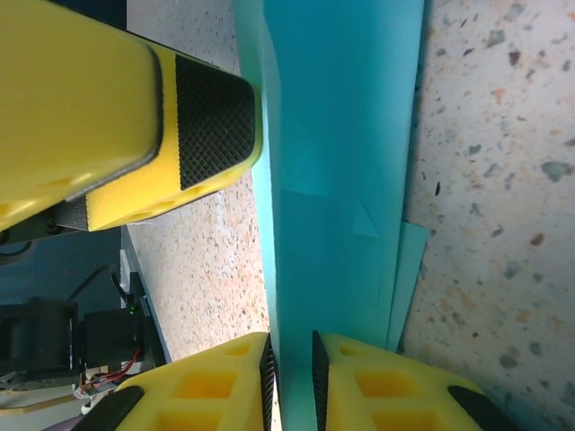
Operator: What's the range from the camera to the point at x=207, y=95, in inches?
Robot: About 2.8in from the camera.
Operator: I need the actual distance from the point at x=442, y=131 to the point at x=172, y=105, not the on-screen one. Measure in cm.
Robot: About 5.8cm.
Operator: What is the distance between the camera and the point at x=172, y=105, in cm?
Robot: It's 7.5cm away.
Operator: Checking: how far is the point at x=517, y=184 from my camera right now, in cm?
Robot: Roughly 6.1cm.
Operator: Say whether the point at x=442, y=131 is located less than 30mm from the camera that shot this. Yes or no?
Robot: no
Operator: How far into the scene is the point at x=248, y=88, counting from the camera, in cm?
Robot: The depth is 6.9cm.
